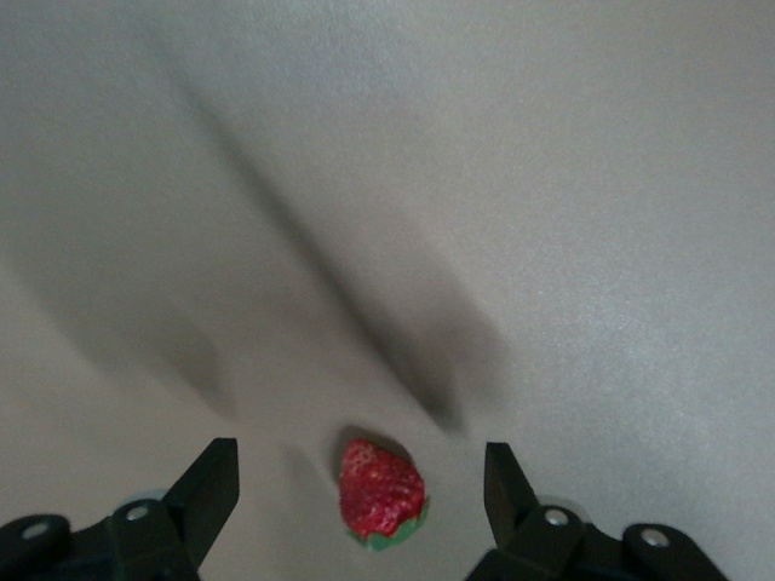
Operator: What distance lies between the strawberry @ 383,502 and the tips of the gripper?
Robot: About 1.2 cm from the strawberry @ 383,502.
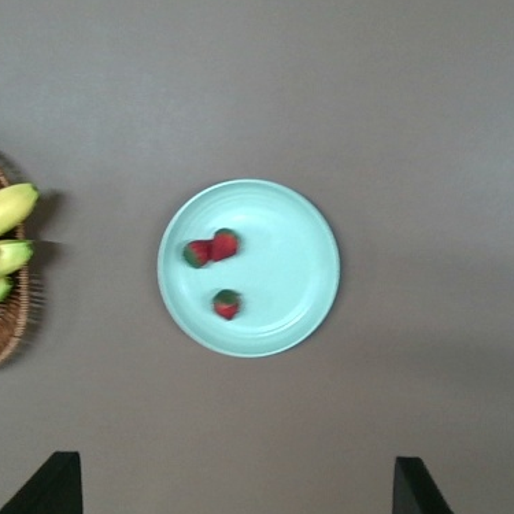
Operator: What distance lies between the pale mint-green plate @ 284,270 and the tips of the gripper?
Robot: About 44.5 cm from the pale mint-green plate @ 284,270.
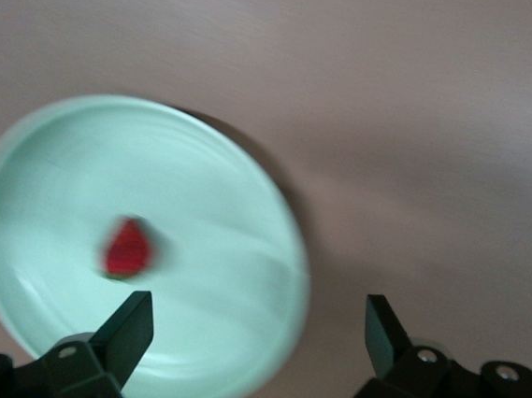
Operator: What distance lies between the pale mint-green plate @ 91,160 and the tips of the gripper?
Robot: About 13.3 cm from the pale mint-green plate @ 91,160.
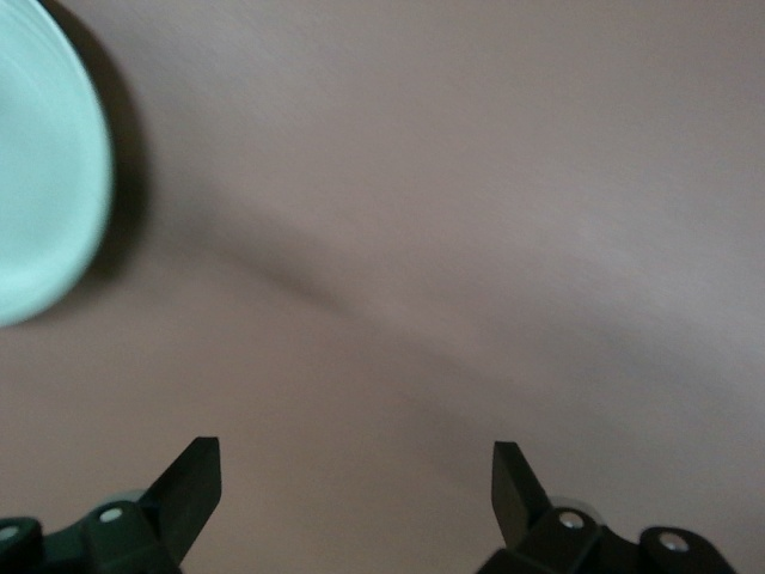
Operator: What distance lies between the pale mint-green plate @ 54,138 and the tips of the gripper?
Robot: About 23.7 cm from the pale mint-green plate @ 54,138.
